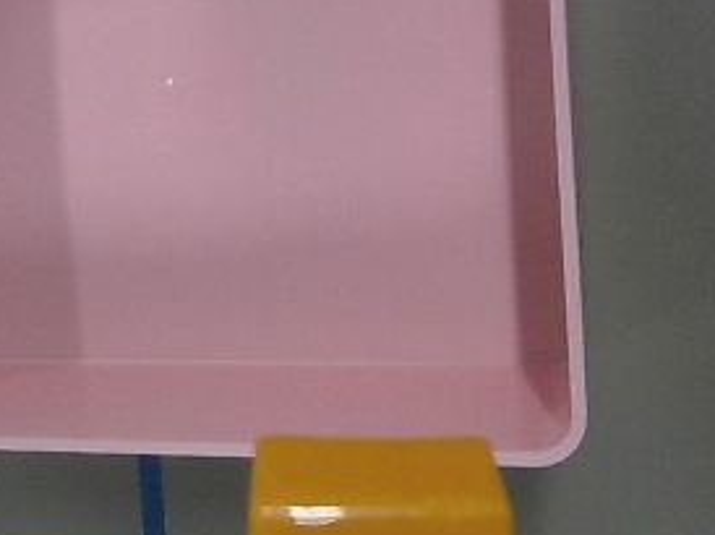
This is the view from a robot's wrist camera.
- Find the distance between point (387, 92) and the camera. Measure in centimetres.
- About 45.0 centimetres
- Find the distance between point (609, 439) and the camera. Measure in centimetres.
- About 44.3 centimetres
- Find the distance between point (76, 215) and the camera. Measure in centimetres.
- About 49.0 centimetres
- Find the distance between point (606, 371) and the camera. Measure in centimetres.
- About 44.0 centimetres
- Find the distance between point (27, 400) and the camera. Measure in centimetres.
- About 44.2 centimetres
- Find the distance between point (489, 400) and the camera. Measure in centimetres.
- About 40.7 centimetres
